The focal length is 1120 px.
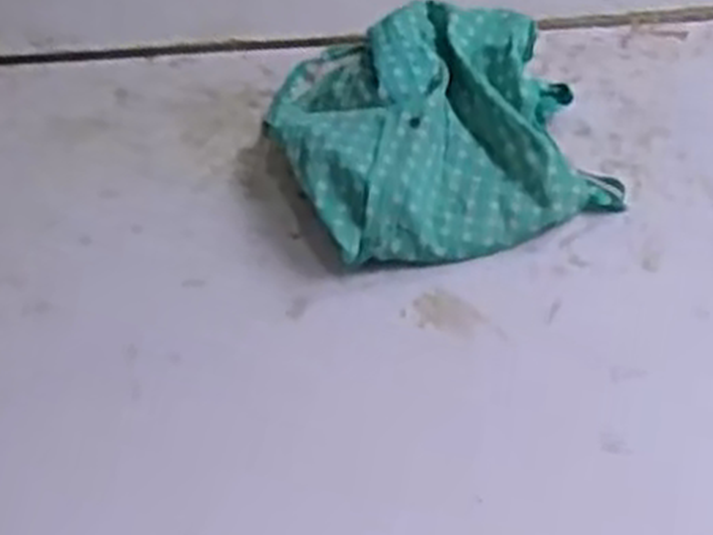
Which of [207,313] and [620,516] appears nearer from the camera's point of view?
[620,516]

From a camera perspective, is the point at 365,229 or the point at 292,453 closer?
the point at 292,453

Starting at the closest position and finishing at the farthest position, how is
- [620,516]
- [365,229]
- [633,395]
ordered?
[620,516], [633,395], [365,229]

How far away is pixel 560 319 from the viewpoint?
804mm

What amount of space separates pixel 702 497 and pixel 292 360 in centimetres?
29.8

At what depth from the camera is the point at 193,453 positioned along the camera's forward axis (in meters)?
0.745

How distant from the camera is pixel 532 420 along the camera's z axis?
0.741 metres

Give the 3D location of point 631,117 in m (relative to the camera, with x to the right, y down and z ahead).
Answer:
(0.241, -0.130, 0.968)

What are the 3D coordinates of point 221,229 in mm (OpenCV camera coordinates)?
(-104, -29, 916)

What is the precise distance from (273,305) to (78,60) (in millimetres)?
418

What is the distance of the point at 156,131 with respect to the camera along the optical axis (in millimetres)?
1022

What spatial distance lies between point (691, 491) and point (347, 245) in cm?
31.1

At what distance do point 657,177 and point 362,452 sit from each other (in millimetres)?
354

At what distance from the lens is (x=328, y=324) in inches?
32.46

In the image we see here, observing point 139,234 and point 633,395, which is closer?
point 633,395

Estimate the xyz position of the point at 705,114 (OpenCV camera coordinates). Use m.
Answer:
(0.302, -0.132, 0.951)

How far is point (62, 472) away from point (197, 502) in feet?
0.313

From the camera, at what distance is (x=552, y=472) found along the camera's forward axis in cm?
70.6

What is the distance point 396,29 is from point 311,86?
9.7 centimetres

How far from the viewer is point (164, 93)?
1073 mm

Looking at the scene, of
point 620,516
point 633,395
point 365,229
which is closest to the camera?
point 620,516

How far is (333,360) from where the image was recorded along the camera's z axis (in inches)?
31.31

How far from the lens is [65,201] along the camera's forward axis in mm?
955
